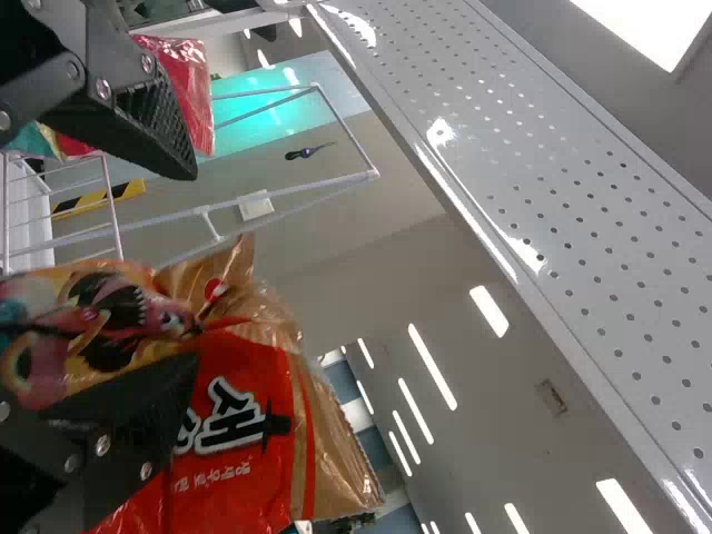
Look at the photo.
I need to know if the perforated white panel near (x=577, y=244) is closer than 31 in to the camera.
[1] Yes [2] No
[1]
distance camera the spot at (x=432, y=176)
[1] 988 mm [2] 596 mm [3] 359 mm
[3]
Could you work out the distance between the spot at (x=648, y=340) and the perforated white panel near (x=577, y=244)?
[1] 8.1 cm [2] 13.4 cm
[1]
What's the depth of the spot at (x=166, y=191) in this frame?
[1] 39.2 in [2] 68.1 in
[2]
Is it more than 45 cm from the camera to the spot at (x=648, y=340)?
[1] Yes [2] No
[2]
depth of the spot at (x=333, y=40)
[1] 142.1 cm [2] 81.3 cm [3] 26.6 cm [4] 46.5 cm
[4]
